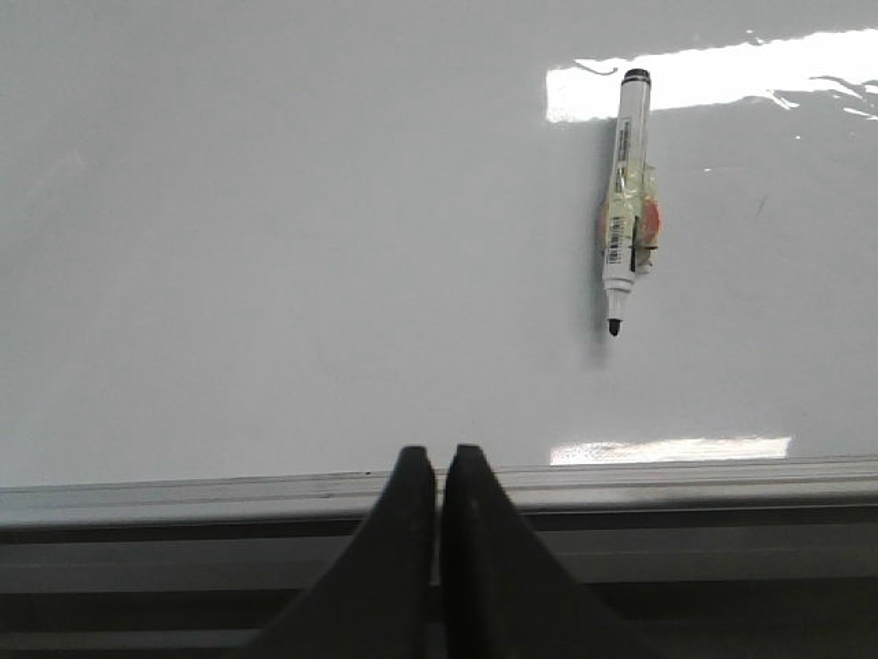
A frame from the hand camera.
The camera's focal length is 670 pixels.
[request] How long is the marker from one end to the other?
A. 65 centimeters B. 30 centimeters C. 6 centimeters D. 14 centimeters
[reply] D. 14 centimeters
